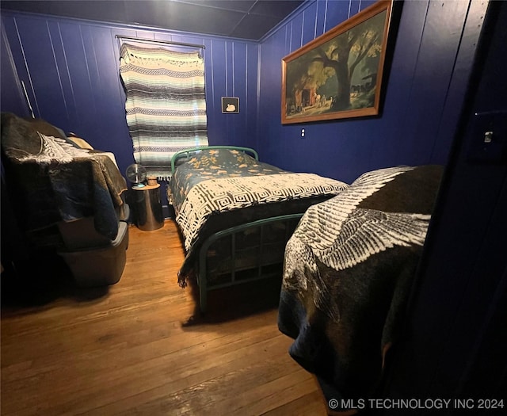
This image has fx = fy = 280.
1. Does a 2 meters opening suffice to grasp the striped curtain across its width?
yes
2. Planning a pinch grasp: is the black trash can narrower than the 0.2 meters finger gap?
no
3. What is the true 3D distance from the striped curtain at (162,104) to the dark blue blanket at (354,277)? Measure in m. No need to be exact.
3.2
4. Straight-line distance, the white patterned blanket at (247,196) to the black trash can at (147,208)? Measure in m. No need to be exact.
1.9
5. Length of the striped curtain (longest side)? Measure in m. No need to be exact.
1.6
